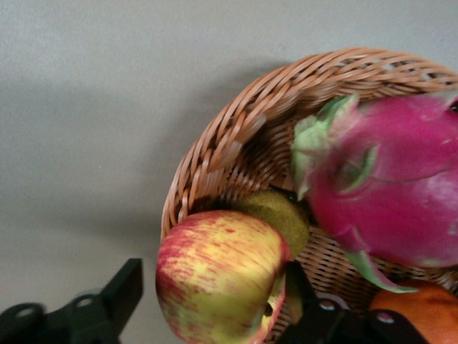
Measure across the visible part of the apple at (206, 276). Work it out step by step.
Physical size ≈ 6.1 cm
Edge pixels: (156, 276), (284, 276)
Apparent size = 284 - 156 = 128 px
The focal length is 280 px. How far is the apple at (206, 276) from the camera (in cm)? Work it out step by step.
Depth = focal length × physical size / apparent size = 280 × 6.1 / 128 = 13.3 cm
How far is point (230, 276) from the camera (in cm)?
11.9
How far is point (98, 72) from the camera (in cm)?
20.0
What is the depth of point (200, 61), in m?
0.21
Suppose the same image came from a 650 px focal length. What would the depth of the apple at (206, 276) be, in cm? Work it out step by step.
Depth = focal length × physical size / apparent size = 650 × 6.1 / 128 = 31.0 cm
